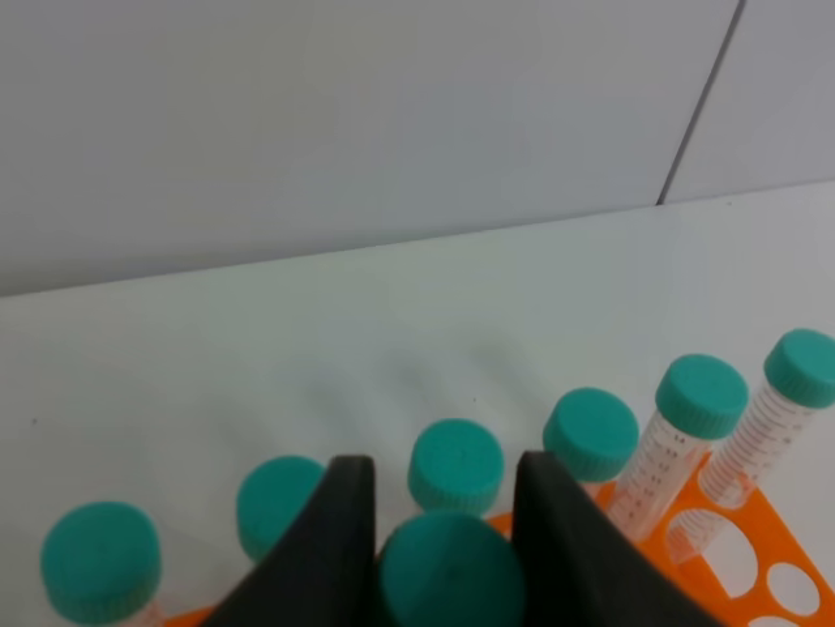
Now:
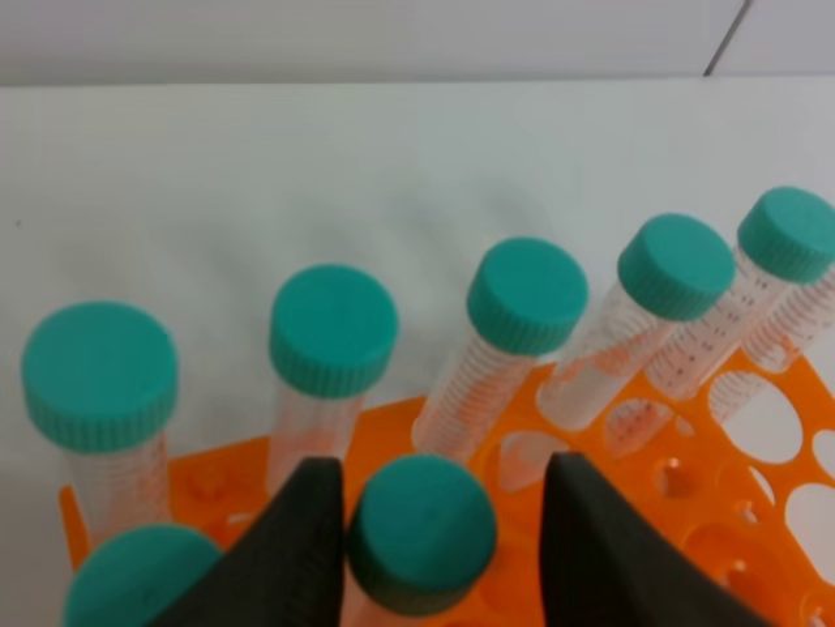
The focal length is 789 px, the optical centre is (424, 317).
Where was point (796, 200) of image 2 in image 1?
[702, 368]
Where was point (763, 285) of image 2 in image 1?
[687, 444]
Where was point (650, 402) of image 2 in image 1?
hidden
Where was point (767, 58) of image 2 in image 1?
[716, 181]
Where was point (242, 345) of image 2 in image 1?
hidden
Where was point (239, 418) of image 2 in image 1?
hidden
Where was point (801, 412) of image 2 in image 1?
[757, 547]
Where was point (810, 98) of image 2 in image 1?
[763, 212]
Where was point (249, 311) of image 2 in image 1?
hidden
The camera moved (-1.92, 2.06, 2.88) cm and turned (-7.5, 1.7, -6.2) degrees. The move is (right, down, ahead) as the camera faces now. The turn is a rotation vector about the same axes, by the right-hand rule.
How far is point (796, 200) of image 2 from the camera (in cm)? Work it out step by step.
In image 1: (702, 368)
Lens distortion: small
With the camera's turn undone = (702, 368) rotated by (7.5, -1.7, 6.2) degrees = (674, 293)
Disparity in x = 674 - 796 = -122 px
Pixels from centre = 674 - 424 = 250 px
Depth = (focal length * move right - pixels from centre * move ahead) / disparity = (789 * (-1.92) - 250 * 2.88) / (-122) = (-1514.88 - 720) / (-122) = -2234.88 / (-122) = 18.3 cm
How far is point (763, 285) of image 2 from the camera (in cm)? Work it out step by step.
In image 1: (687, 444)
Lens distortion: small
With the camera's turn undone = (687, 444) rotated by (7.5, -1.7, 6.2) degrees = (648, 365)
Disparity in x = 648 - 763 = -115 px
Pixels from centre = 648 - 424 = 224 px
Depth = (focal length * move right - pixels from centre * move ahead) / disparity = (789 * (-1.92) - 224 * 2.88) / (-115) = (-1514.88 - 645.12) / (-115) = -2160 / (-115) = 18.8 cm
